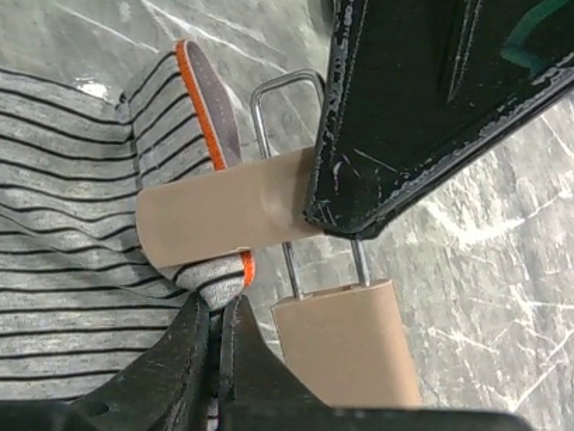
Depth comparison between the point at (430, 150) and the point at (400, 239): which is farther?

The point at (400, 239)

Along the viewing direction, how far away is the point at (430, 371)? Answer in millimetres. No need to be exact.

About 309 mm

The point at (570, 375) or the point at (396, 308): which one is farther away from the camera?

The point at (570, 375)

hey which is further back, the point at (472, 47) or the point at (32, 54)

The point at (32, 54)

